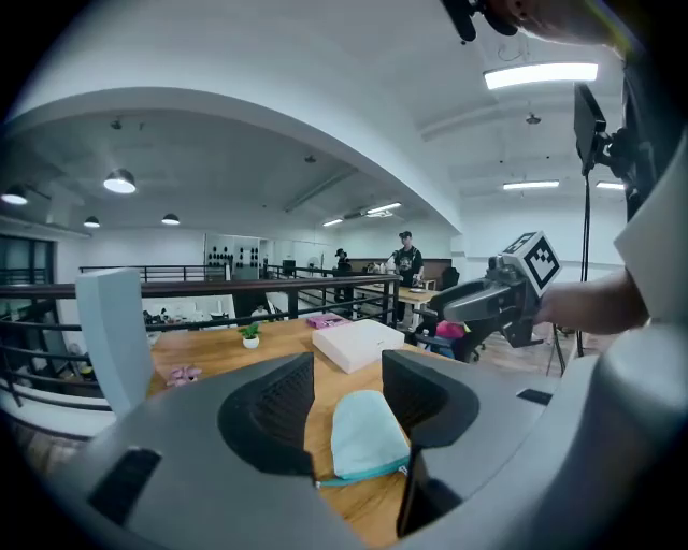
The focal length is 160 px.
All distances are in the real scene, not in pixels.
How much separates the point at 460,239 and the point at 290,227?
5910 mm

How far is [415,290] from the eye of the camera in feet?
7.28

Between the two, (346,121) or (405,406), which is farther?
(346,121)

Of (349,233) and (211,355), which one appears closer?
(211,355)

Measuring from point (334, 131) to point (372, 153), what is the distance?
478 millimetres

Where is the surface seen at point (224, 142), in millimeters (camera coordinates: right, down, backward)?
(-2303, -2498, -2154)

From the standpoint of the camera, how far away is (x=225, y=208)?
4.63 m

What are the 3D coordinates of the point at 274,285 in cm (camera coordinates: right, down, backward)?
(-43.4, 7.6, -95.5)

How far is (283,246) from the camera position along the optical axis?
19.038 ft

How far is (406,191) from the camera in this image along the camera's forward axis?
6.564 ft

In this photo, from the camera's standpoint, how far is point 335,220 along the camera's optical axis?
6.23 meters

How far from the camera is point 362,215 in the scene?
203.55 inches

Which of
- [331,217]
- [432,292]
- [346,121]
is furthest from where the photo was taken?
[331,217]

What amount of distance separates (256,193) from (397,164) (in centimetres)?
467.7

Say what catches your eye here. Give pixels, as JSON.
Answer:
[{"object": "pouch", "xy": [366, 435]}]

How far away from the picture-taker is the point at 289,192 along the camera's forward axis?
474.9cm

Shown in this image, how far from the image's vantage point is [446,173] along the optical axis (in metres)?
3.11

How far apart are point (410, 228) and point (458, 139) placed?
3340 mm
